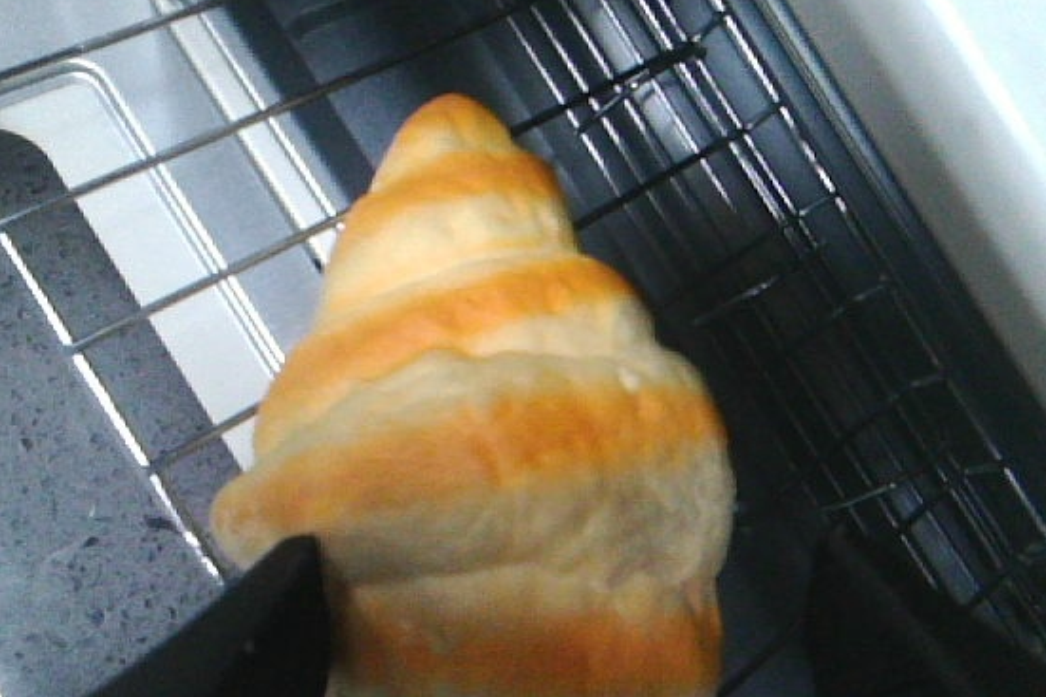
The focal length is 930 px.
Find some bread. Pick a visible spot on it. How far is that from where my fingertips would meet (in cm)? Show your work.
Where the fingertips would meet: pixel (585, 597), depth: about 11.7 cm
Bread: pixel (504, 468), depth: about 11.9 cm
Forward = object depth - fingertip depth = 11.9 - 11.7 = 0.2 cm
Right of the fingertips: about -1.1 cm
Down from the fingertips: about -1.6 cm
Straight-line distance = sqrt(forward^2 + right^2 + down^2) = sqrt(0.2^2 + (-1.1)^2 + (-1.6)^2) = 2.0 cm
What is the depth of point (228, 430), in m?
0.19
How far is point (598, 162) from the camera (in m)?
0.26
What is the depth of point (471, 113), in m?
0.16
